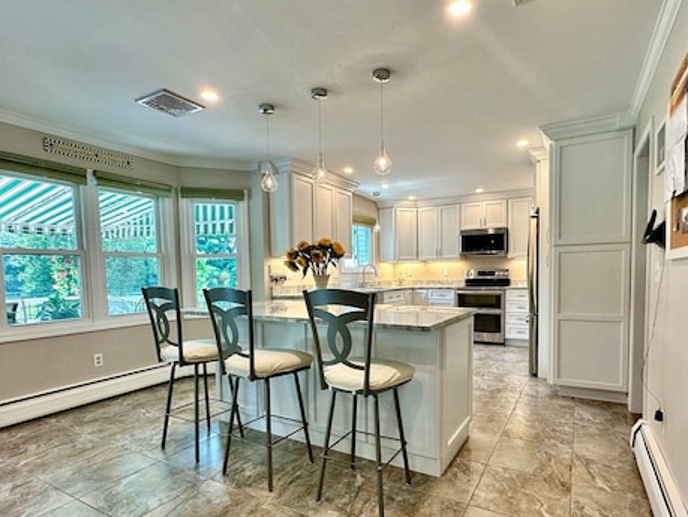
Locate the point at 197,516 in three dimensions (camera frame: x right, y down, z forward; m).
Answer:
(-0.71, 1.27, 1.89)

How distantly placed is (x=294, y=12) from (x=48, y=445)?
319 centimetres

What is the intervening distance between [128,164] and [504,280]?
5.36 metres

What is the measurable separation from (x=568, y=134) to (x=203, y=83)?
2.99 m

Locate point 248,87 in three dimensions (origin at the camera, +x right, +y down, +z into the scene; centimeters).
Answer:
(-65, -117, 296)

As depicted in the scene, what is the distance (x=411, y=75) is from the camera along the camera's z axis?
2.72m

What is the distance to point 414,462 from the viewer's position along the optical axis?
7.23ft

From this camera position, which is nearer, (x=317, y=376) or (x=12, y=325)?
(x=317, y=376)

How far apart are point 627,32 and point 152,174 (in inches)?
167

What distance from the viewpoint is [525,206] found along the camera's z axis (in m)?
6.26

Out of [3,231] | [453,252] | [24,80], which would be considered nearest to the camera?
[24,80]

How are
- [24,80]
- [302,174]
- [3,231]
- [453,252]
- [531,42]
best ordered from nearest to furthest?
1. [531,42]
2. [24,80]
3. [3,231]
4. [302,174]
5. [453,252]

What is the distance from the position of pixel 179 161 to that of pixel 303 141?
1.53 m

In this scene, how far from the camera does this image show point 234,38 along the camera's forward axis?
236cm

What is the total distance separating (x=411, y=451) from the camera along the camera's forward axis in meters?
2.20

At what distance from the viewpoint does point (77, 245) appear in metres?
3.87

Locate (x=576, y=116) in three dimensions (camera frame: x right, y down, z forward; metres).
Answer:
(1.95, -1.17, 3.31)

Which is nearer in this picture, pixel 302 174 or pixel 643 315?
pixel 643 315

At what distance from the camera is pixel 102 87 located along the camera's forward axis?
3002 millimetres

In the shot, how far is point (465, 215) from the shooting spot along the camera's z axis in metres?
6.74

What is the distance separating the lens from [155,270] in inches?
176

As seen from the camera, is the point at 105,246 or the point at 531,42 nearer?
the point at 531,42

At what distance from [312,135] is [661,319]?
3158 millimetres
